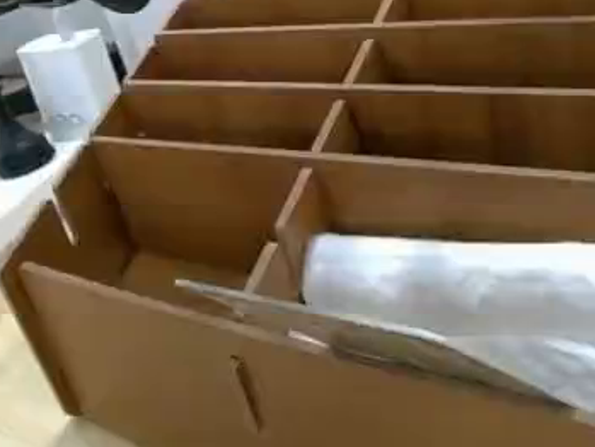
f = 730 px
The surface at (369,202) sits 21.1 centimeters from the camera.
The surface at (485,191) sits 18.8 centimeters from the camera.
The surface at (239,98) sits 25.0 centimeters from the camera.
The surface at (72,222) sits 26.7 centimeters from the camera.
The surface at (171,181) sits 25.6 centimeters from the camera.
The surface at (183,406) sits 22.4 centimeters from the camera.
